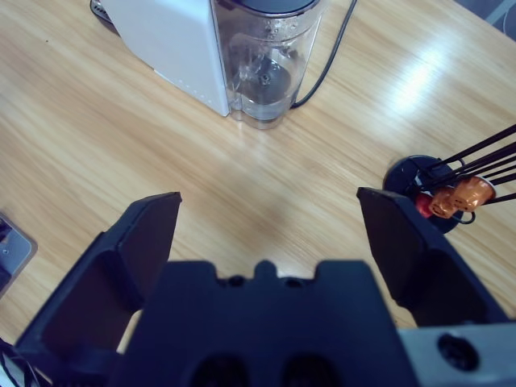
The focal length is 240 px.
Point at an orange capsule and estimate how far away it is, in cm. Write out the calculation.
Location: (473, 191)
Edge pixels: (463, 180), (480, 206)
Size in pixels = √((480 - 463)² + (206 - 180)²) = 31 px
Real size ≈ 2.7 cm
Distance = focal length × real size / size in pixels = 240 × 2.7 / 31 = 20.9 cm
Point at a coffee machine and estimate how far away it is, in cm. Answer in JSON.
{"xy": [237, 54], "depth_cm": 21.4}
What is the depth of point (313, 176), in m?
0.323
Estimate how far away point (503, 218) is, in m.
0.324
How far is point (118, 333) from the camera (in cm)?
7.7
